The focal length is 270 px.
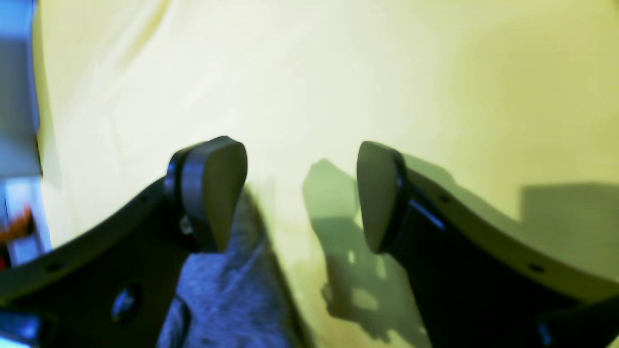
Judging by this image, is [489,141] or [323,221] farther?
[323,221]

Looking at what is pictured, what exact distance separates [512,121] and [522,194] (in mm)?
31

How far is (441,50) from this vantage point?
12.5 centimetres

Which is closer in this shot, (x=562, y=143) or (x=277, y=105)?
(x=562, y=143)

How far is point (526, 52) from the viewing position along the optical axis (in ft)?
0.35

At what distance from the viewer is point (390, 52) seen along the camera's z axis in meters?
0.14

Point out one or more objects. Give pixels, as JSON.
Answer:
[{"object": "T-shirt", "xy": [232, 290]}]

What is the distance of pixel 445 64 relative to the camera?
0.12 metres

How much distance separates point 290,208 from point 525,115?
0.13 m

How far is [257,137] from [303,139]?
0.04m

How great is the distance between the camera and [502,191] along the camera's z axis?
0.371ft

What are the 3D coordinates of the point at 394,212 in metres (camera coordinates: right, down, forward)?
(0.026, 0.012, 0.080)

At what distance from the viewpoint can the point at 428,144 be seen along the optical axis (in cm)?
12.9

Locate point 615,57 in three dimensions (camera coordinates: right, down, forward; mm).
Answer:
(110, -42, 92)

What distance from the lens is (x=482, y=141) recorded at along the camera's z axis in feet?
0.38

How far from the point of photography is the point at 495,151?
114 millimetres

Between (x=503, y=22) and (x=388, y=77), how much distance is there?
0.05 metres
